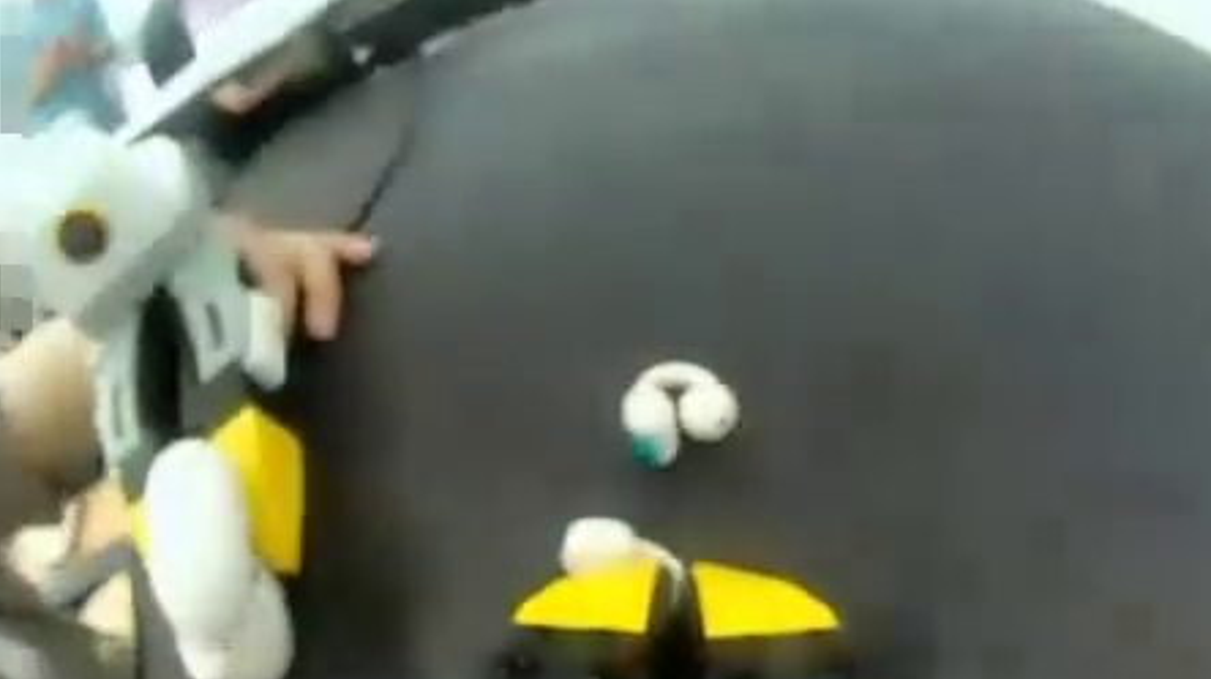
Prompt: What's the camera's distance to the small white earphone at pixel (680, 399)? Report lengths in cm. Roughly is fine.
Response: 15 cm

